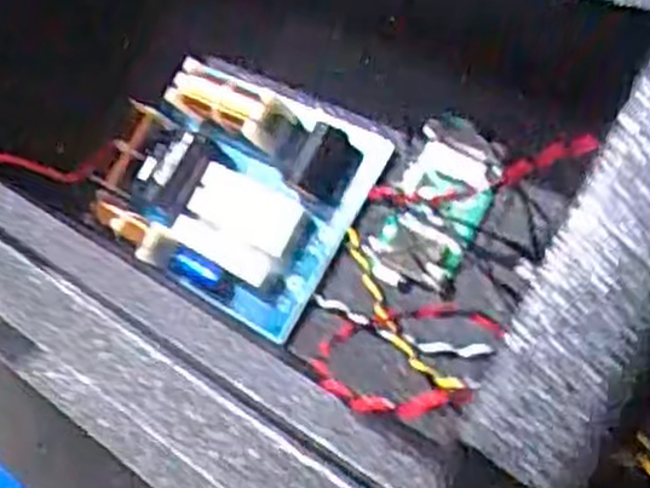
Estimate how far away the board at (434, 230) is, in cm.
45.1
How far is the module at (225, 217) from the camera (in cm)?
51.1
